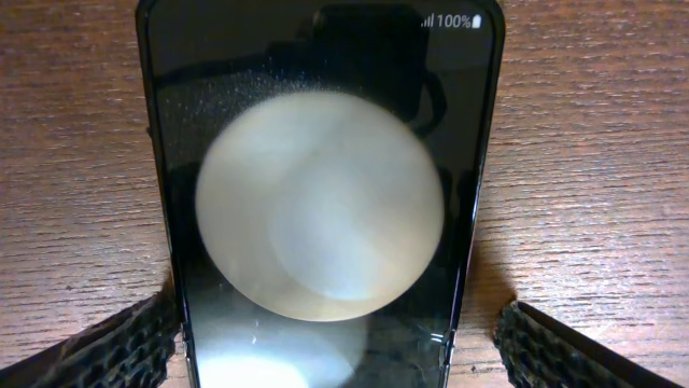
Query: From the camera's perspective on the wrist, up or down to point at the phone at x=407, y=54?
[A] down [B] up
Result: [B]
Query: Which way is the phone from the gripper, left or right?
[A] right [B] left
Result: [A]
Query: How far to go forward till I'm level with the phone? No need to be exact.
Result: 1 centimetre.
